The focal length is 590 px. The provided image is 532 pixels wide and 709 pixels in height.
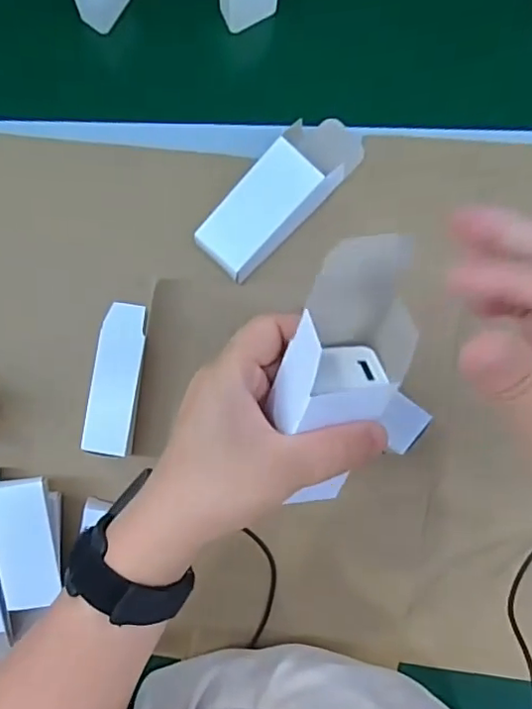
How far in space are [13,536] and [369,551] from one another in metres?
0.270

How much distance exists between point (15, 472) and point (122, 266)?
1.372 ft

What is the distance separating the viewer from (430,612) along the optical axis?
17.28 inches

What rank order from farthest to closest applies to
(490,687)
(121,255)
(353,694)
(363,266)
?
1. (121,255)
2. (490,687)
3. (353,694)
4. (363,266)

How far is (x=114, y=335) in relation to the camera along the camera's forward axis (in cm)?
41.3

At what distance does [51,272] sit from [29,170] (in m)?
0.118

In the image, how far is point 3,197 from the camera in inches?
26.46

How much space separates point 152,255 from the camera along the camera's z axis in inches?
32.53

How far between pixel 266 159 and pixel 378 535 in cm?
28.8

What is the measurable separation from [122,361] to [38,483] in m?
0.104

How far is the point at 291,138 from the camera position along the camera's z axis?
1.499ft

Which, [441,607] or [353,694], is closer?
[353,694]

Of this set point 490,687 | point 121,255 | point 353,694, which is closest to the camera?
point 353,694

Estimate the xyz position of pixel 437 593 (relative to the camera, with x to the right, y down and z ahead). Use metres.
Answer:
(0.123, 0.184, 0.440)

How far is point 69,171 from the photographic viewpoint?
73.0 cm

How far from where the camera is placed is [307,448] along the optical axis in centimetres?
24.9

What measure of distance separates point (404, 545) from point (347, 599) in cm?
6.2

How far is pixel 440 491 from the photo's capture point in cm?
44.9

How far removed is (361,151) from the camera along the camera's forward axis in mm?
484

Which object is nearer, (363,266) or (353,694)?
(363,266)

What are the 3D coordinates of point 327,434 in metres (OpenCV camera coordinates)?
(0.023, 0.037, 0.251)

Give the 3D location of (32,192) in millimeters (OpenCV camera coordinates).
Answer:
(-283, -181, 701)

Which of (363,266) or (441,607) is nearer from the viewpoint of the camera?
(363,266)
